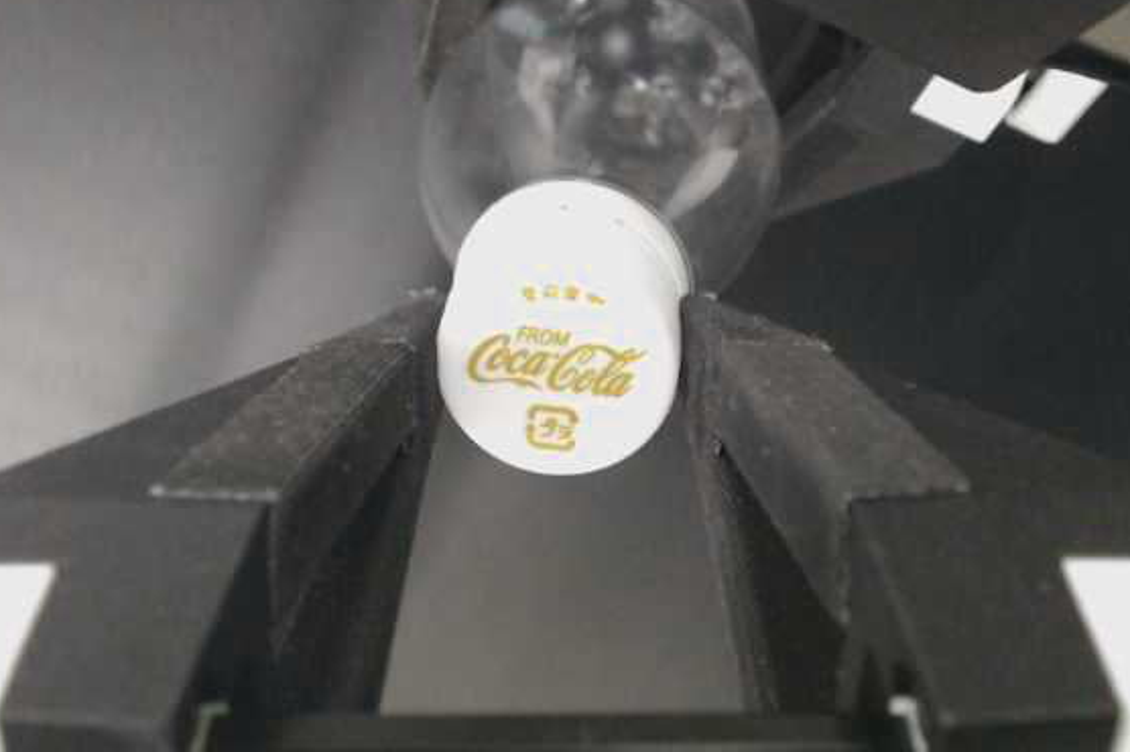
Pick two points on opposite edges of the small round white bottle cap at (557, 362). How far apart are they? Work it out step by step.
Physical size ≈ 3.7 cm
Edge pixels: (544, 471), (579, 179)
Apparent size = √((579 − 544)² + (471 − 179)²) = 294 px
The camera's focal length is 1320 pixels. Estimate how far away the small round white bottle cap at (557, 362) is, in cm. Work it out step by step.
Distance = focal length × physical size / apparent size = 1320 × 3.7 / 294 = 16.6 cm
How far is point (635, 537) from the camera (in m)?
0.391
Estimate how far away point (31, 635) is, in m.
0.079
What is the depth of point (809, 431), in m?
0.103
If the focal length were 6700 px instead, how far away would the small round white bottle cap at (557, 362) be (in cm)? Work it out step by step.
Distance = focal length × physical size / apparent size = 6700 × 3.7 / 294 = 84.3 cm
